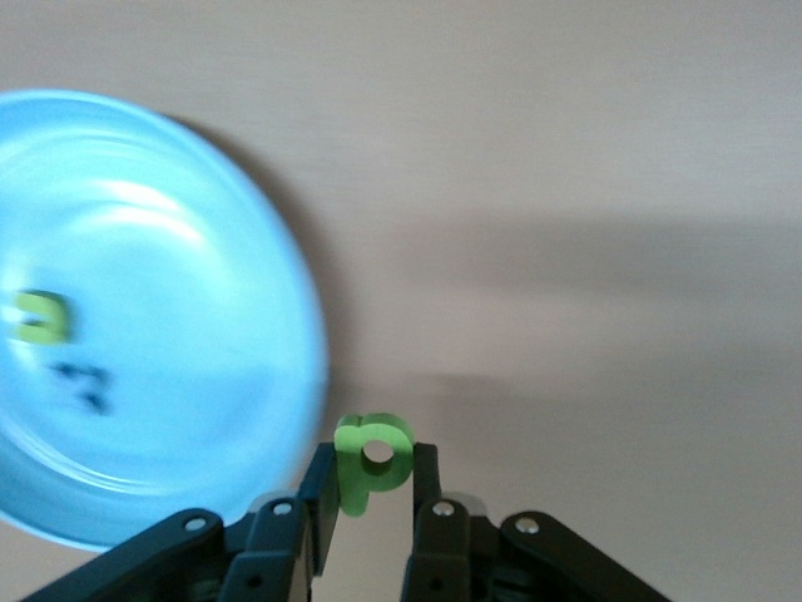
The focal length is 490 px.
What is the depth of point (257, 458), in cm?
21.8
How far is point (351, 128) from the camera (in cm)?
19.7
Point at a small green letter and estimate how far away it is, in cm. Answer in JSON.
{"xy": [41, 315], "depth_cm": 21.6}
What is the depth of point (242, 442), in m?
0.22
